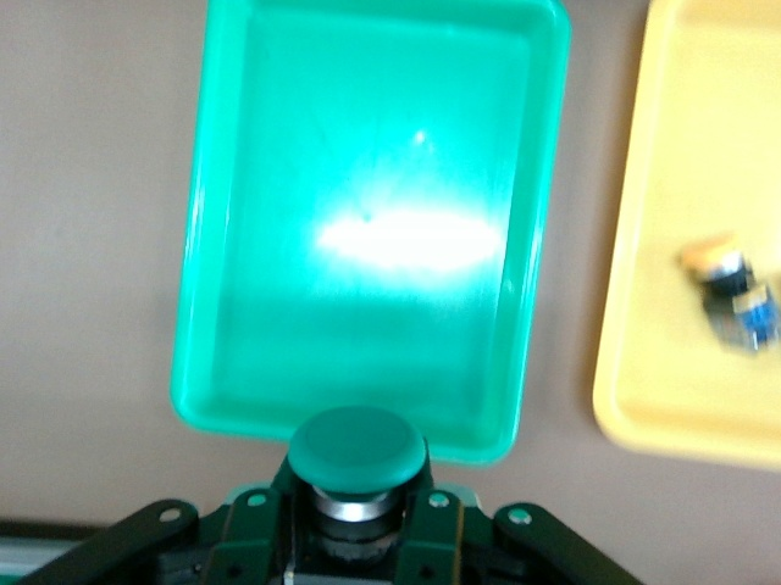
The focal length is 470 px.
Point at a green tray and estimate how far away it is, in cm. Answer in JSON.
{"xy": [372, 165], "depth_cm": 35.1}
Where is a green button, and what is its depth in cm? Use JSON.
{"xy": [350, 450], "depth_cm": 12.7}
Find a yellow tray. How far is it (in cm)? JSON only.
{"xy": [674, 393], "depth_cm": 35.5}
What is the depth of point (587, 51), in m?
0.343
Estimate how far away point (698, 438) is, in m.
0.335
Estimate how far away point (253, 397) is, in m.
0.361
